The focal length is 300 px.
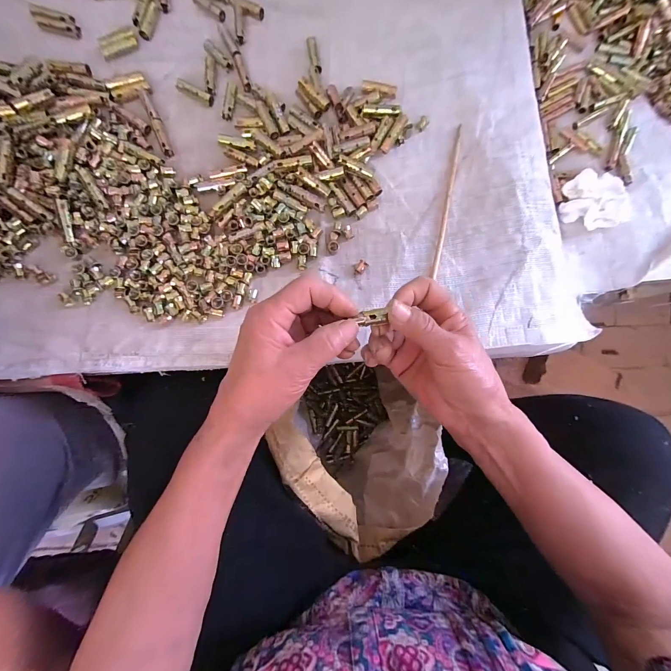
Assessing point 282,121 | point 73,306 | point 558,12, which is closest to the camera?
point 73,306

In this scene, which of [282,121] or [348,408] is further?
[348,408]

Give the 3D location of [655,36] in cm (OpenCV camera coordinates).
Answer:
(38.7, -36.3, 36.8)

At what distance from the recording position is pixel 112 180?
1.052 feet

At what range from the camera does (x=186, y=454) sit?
0.725 ft

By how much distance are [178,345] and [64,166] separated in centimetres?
21.7

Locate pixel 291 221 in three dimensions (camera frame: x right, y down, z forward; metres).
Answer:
(-0.047, -0.122, 0.325)

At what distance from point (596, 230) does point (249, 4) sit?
0.485 metres

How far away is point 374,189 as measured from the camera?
1.086 feet

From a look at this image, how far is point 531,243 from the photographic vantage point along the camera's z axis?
0.311 metres

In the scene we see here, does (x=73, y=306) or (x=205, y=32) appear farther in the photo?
(x=205, y=32)

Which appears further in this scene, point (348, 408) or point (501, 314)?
point (348, 408)

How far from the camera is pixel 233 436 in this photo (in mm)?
210

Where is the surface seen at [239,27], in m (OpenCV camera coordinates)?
(-0.113, -0.362, 0.356)

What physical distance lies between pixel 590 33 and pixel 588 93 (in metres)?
0.089

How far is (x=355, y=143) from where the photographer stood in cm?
32.6

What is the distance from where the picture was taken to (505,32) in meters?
0.359

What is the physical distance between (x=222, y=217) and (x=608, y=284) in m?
0.432

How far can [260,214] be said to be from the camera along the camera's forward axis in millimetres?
325

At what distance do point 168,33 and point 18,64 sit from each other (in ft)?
0.518

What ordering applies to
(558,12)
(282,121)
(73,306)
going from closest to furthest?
1. (73,306)
2. (282,121)
3. (558,12)

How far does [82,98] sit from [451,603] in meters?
0.651

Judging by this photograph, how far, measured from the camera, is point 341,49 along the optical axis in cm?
35.7
